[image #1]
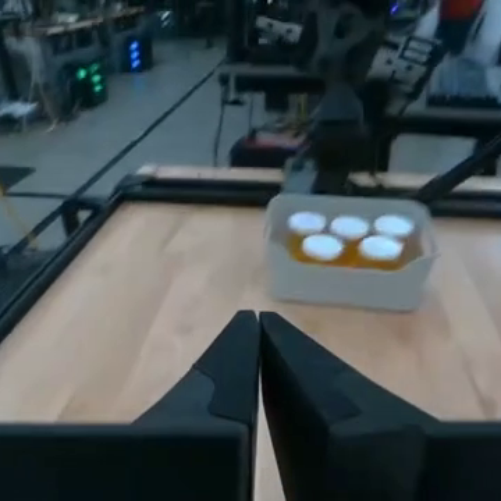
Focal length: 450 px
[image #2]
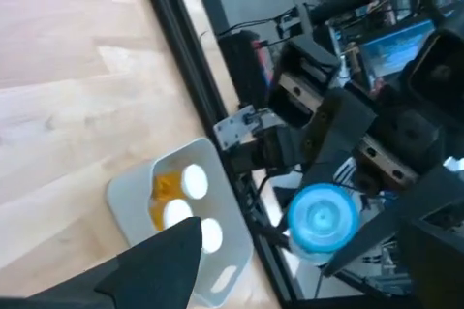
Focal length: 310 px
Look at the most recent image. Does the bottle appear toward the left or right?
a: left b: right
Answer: b
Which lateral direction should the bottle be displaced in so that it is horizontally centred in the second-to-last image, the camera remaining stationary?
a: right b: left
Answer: b
